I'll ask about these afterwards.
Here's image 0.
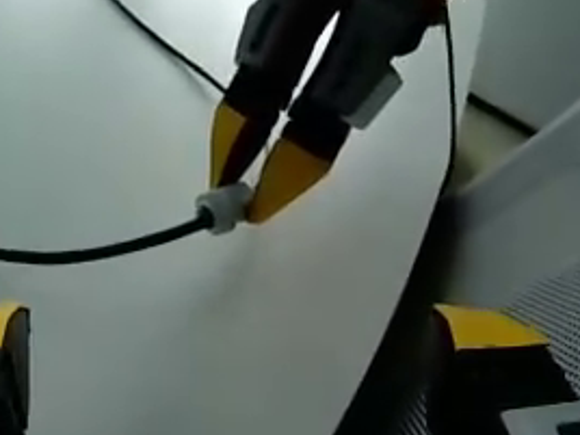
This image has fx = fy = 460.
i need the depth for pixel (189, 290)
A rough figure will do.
about 254 millimetres

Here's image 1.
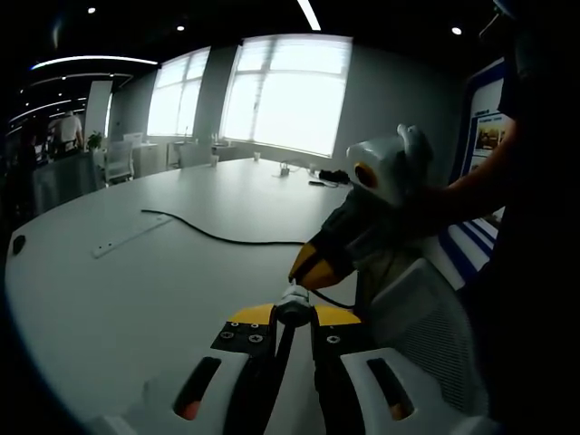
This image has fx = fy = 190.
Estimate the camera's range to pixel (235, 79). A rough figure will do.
about 2513 millimetres

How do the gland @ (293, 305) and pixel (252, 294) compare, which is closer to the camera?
the gland @ (293, 305)

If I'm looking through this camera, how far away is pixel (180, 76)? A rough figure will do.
about 2789 millimetres

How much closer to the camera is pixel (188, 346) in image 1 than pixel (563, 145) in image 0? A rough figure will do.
103 millimetres

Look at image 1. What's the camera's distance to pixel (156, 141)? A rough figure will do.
about 3408 millimetres

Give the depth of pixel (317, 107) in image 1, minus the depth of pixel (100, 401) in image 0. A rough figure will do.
2073 millimetres

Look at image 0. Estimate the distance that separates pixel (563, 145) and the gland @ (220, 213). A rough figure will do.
about 272 millimetres

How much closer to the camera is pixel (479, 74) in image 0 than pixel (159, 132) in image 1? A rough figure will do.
1043 millimetres

